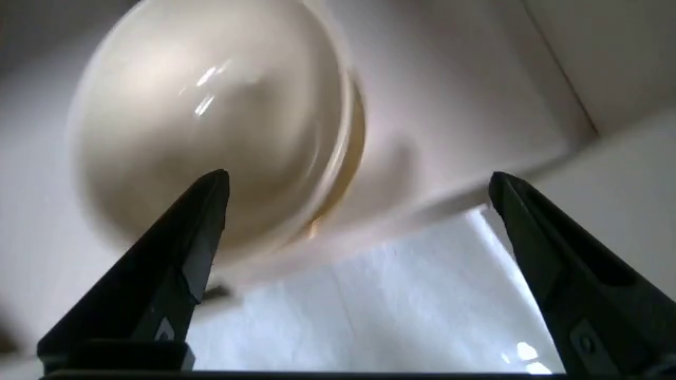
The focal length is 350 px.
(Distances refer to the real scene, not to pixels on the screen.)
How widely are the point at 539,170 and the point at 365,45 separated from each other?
141 millimetres

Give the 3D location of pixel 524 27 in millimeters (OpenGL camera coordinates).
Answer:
(116, 99, -212)

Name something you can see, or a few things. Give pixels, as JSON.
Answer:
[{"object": "bowls", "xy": [211, 148]}]

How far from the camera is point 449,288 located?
56.9 centimetres

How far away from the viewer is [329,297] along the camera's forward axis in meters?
0.616

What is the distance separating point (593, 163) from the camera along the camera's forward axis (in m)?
0.186

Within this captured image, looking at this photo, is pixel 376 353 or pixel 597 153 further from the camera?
pixel 376 353

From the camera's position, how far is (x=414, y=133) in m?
0.230

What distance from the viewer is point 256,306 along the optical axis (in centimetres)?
64.4

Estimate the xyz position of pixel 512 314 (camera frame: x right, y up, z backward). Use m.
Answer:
(0.276, -0.194, -0.540)

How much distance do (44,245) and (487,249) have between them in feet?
1.830

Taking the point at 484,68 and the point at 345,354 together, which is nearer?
the point at 484,68

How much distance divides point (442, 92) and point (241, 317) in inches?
22.52

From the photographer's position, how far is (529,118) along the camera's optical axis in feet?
0.687

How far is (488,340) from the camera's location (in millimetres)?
543

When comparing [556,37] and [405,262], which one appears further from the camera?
[405,262]

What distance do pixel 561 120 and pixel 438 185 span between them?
0.257ft

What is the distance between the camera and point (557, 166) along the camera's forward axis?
20.4cm
